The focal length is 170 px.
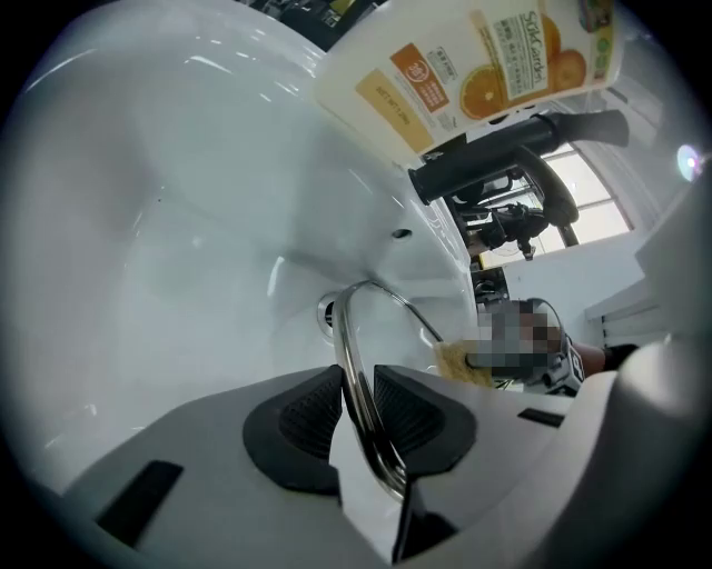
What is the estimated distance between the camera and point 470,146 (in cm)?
11.5

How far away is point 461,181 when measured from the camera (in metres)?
0.136

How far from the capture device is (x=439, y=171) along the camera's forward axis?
5.43 inches

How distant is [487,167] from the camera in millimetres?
115

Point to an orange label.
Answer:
(490, 68)

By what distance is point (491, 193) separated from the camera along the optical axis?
3.613 ft

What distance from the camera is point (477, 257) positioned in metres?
2.761

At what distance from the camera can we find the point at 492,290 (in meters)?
2.189
